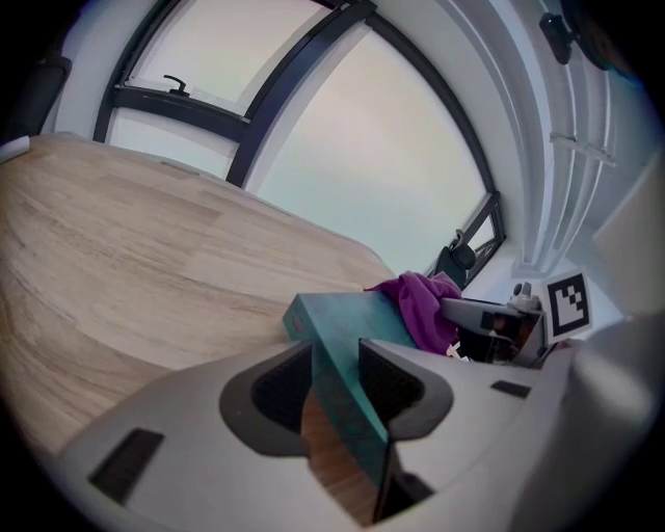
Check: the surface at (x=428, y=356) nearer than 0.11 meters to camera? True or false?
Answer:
true
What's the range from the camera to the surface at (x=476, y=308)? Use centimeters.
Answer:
13.2
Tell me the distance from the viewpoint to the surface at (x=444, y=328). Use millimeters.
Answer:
160
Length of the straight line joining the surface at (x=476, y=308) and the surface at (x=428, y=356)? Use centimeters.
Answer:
11.7
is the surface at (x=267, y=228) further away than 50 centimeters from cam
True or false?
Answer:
false
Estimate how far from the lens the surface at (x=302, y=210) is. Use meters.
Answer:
0.795
